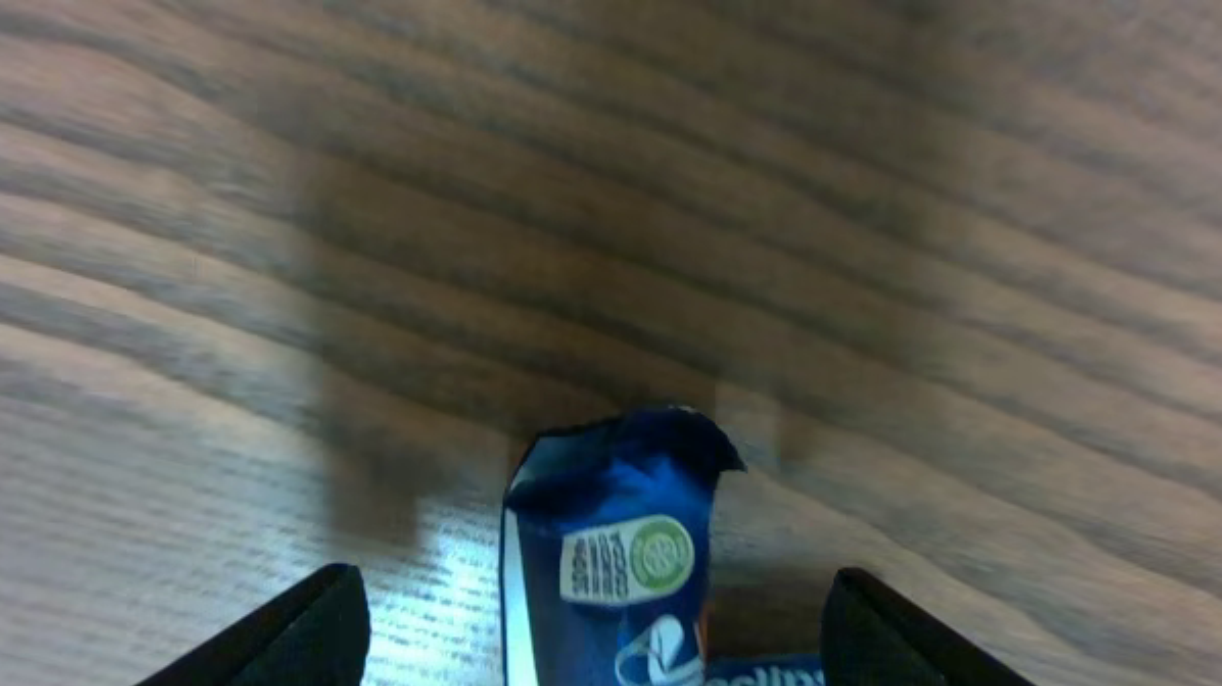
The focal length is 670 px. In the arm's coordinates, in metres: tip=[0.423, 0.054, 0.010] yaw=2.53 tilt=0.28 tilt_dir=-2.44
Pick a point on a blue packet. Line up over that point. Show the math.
Blue packet: at (614, 480)
Where the gripper would land: (582, 602)
Gap right in the image ~ 0.003 m
Gap up in the image ~ 0.020 m
Image right, in the arm's axes = (cos(yaw), sin(yaw)) = (cos(2.53), sin(2.53)) = (-0.819, 0.574)
Image up, in the arm's axes = (-sin(yaw), cos(yaw)) = (-0.574, -0.819)
Move = gap right * image right + gap up * image up = 0.003 * (-0.819, 0.574) + 0.020 * (-0.574, -0.819) = (-0.014, -0.015) m
Target = tip + move = (0.423, 0.054) + (-0.014, -0.015) = (0.409, 0.039) m
Length of the move = sqrt((-0.014)**2 + (-0.015)**2) = 0.021 m
Lined up to begin with (within 0.02 m)? 0.021 >= 0.02, so no
